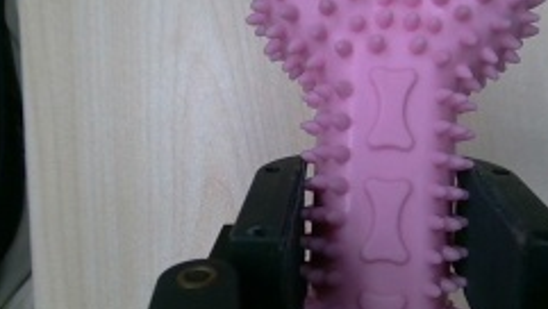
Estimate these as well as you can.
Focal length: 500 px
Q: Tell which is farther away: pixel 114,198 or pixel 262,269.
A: pixel 114,198
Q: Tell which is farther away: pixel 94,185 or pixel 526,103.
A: pixel 94,185
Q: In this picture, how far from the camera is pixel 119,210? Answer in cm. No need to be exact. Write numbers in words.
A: eighteen centimetres
